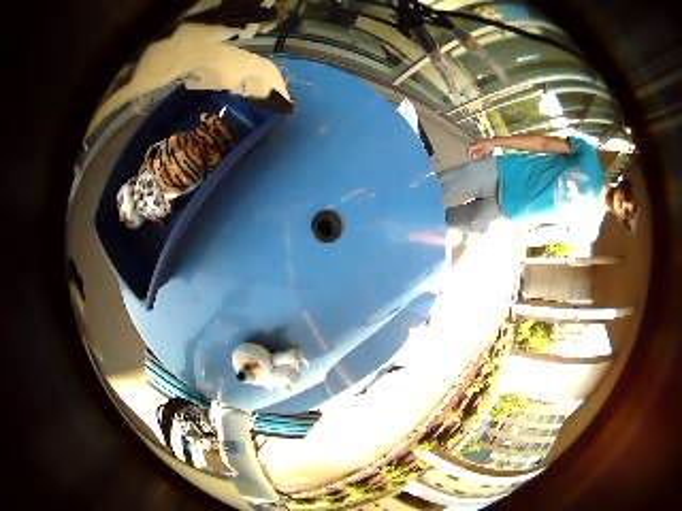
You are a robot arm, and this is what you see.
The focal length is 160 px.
Tell me if point [484, 305] is nearer to the camera than 51 inches.
Answer:
No.
Compute the depth of point [356, 199] in camera coordinates. Answer in inches. Just the number.
Answer:
15.4
Check whether the camera can see a small white toy.
Answer:
Yes.
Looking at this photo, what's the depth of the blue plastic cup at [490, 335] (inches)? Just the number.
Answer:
Blue plastic cup not found.
